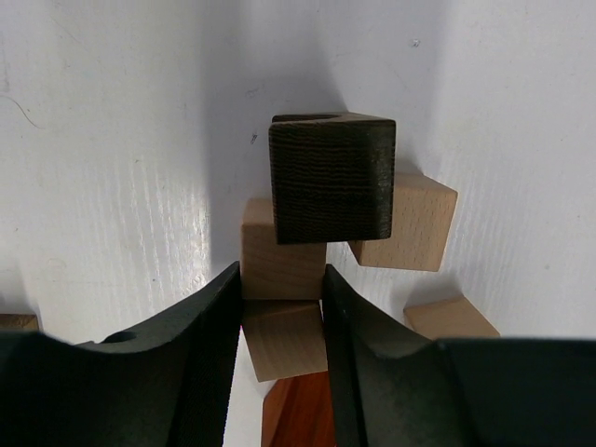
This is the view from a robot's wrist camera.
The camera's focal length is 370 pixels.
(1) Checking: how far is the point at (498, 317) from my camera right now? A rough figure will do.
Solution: About 17 cm.
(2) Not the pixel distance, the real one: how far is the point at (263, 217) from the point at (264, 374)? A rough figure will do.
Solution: About 6 cm.
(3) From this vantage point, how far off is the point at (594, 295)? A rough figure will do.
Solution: About 17 cm.
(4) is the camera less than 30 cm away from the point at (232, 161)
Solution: Yep.
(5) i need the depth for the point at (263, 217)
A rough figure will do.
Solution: About 13 cm.
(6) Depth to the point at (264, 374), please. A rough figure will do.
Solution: About 14 cm.
